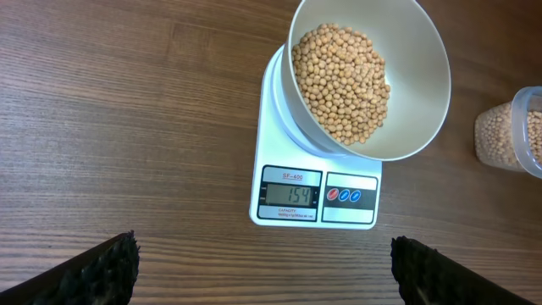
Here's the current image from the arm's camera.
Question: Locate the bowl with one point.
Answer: (416, 93)

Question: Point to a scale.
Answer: (315, 195)

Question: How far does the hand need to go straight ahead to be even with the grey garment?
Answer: I can't tell, because I don't see any grey garment.

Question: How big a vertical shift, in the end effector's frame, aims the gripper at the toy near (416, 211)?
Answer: I don't see any toy in this image.

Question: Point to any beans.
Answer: (344, 80)

